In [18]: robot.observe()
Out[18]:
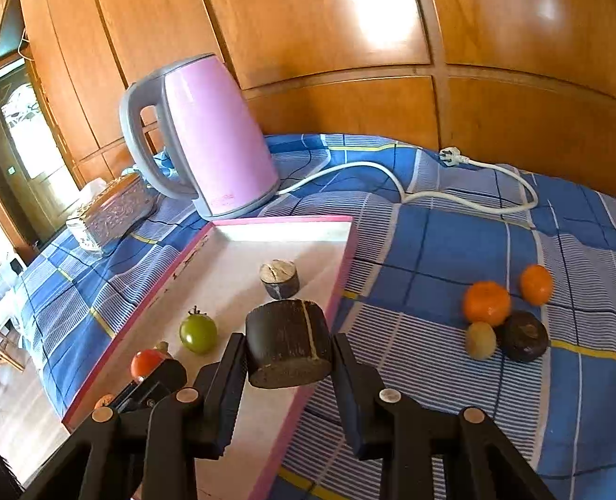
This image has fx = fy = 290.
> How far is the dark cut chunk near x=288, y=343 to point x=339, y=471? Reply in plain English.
About 11.2 centimeters apart.
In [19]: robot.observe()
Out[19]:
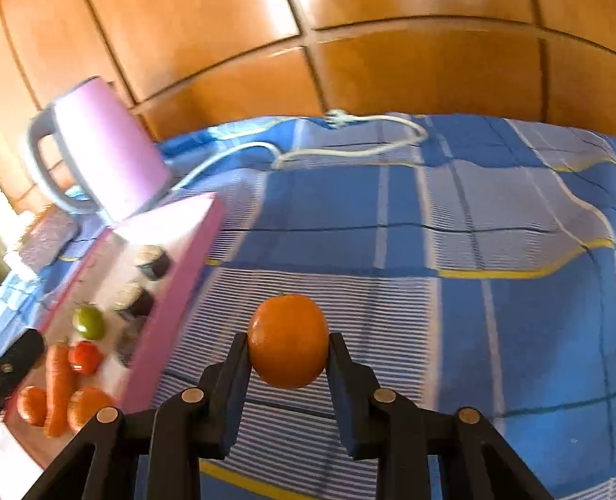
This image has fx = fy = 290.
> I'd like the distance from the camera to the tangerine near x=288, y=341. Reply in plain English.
I'd estimate 10.2 centimeters.
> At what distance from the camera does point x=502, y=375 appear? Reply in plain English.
The camera is 12.3 centimeters from point x=502, y=375.
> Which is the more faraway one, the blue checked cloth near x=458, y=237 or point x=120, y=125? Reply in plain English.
Point x=120, y=125 lies farther out.
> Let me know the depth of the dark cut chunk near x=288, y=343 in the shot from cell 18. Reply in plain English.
The dark cut chunk near x=288, y=343 in the shot from cell 18 sits about 10.1 centimeters away.
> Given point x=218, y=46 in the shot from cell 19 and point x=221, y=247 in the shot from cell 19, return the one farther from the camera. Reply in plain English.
It would be point x=218, y=46 in the shot from cell 19.
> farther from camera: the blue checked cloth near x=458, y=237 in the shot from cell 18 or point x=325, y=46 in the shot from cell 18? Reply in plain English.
The more distant is point x=325, y=46 in the shot from cell 18.
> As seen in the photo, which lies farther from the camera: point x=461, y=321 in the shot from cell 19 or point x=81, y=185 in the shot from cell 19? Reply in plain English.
That's point x=81, y=185 in the shot from cell 19.
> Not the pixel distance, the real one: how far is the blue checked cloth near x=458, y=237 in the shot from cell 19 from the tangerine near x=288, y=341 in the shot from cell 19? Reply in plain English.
About 17.5 centimeters apart.
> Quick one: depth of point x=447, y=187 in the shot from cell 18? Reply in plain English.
Approximately 35.5 centimeters.
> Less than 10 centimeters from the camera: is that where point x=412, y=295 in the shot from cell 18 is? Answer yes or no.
No
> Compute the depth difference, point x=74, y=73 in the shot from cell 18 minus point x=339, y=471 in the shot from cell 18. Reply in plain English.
About 50.0 centimeters further away.
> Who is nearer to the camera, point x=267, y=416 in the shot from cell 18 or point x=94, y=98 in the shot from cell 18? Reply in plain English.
Point x=267, y=416 in the shot from cell 18 is closest.
